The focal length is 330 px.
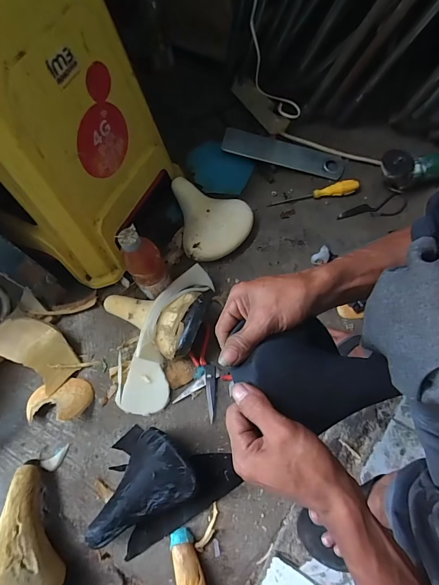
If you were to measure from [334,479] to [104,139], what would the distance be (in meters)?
0.575

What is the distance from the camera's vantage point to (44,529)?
55.9 centimetres

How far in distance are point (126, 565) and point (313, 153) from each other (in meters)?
0.956

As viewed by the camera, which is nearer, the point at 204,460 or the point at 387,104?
the point at 204,460

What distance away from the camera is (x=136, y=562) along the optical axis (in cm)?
56.0

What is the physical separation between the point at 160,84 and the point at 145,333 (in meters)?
0.673

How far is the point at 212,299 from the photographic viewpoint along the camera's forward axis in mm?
724

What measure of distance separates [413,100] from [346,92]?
0.156 m

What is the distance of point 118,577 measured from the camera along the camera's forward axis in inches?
21.84

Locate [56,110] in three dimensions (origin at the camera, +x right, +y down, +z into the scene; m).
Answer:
(-0.226, -0.253, 0.463)

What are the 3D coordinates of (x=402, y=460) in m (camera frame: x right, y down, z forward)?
(0.325, 0.298, 0.593)

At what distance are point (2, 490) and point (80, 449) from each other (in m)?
0.148

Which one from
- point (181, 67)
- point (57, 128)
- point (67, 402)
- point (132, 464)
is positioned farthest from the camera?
point (181, 67)

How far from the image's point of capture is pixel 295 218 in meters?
0.805

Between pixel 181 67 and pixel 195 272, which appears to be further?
pixel 181 67

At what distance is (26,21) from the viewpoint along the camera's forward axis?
0.389 metres

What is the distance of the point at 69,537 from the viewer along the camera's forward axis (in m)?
0.575

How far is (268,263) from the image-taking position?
76.0cm

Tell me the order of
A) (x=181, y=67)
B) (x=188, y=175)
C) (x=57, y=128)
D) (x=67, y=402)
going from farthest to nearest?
1. (x=181, y=67)
2. (x=188, y=175)
3. (x=67, y=402)
4. (x=57, y=128)

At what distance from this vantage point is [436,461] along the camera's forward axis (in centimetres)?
43.7

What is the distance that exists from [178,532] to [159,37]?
114.7cm

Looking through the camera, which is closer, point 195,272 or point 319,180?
point 195,272

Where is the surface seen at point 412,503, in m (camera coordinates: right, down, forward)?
(0.216, 0.236, 0.373)
